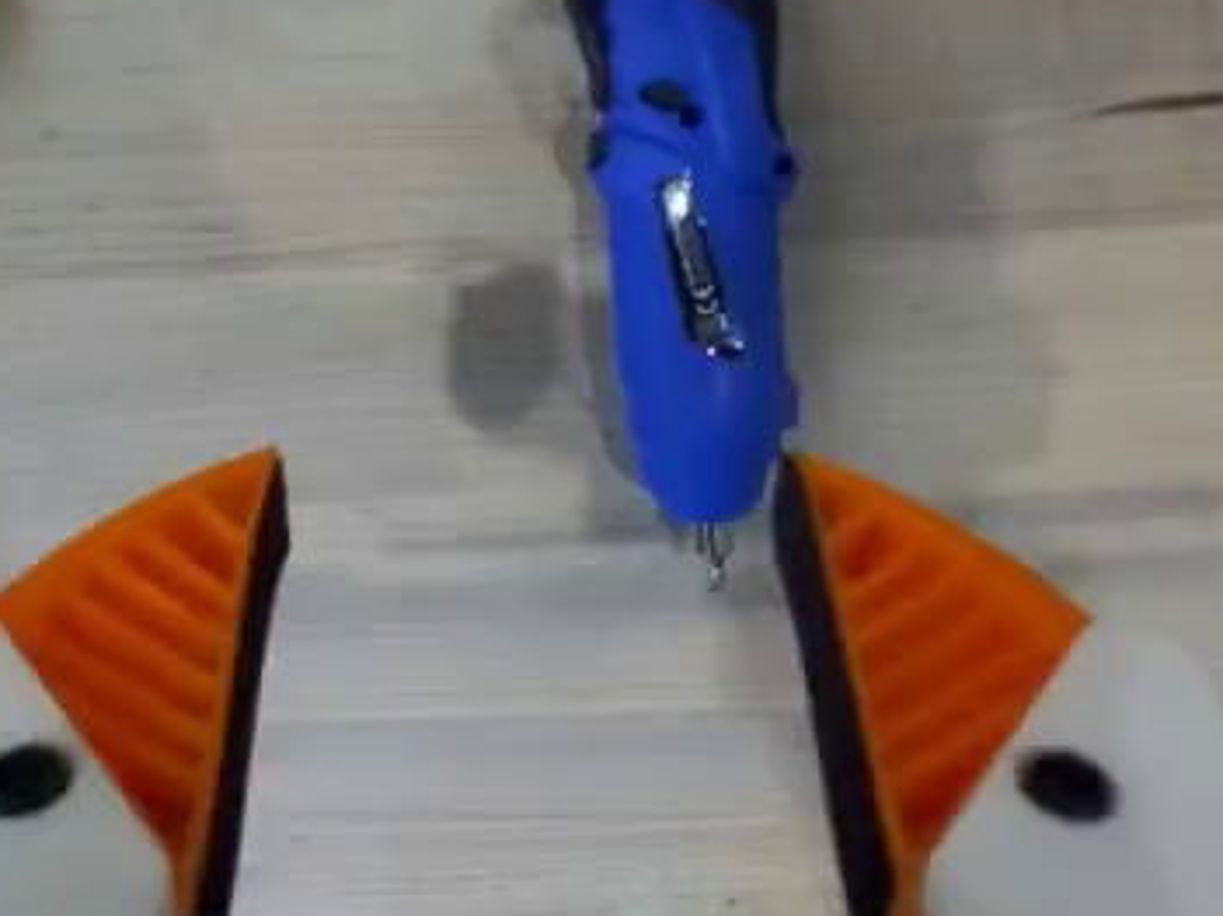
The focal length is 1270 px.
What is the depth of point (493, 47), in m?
0.362
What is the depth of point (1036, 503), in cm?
38.4
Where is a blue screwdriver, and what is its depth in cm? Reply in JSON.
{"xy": [670, 1], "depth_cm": 32.1}
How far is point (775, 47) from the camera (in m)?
0.335
